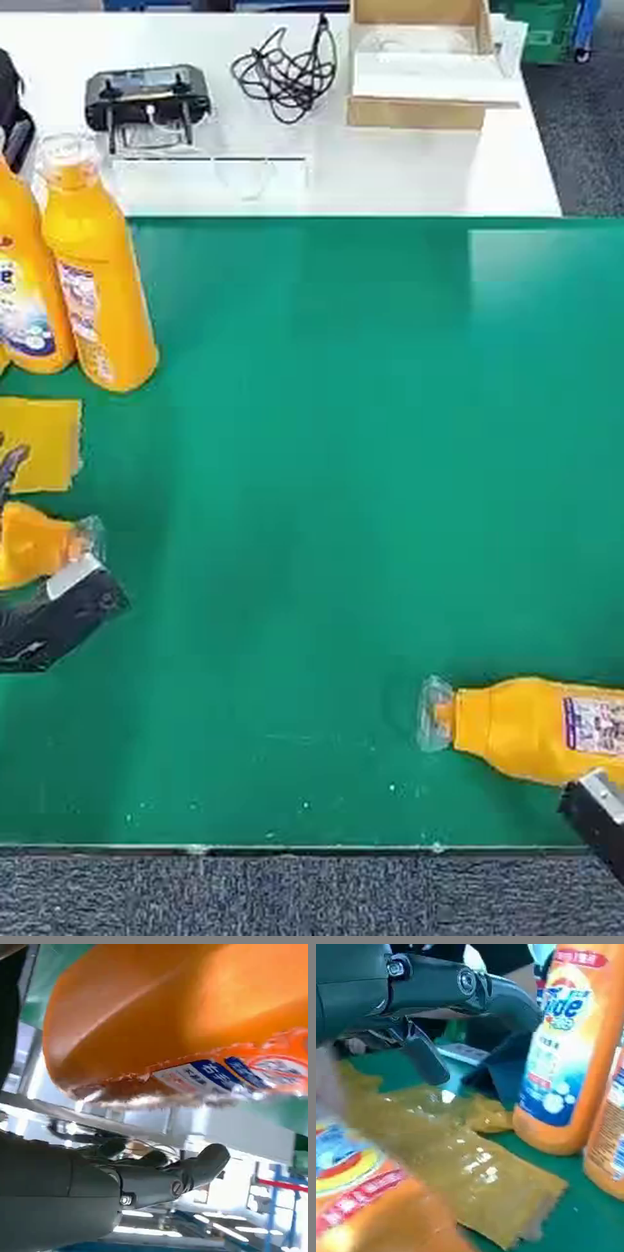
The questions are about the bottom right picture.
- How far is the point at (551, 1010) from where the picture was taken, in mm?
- 353 mm
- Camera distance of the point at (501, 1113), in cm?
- 46.4 cm
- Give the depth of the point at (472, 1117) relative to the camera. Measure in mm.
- 456 mm
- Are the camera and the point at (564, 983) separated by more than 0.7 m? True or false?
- False
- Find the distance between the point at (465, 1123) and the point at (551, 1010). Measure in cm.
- 15.5 cm
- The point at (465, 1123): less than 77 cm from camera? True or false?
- True
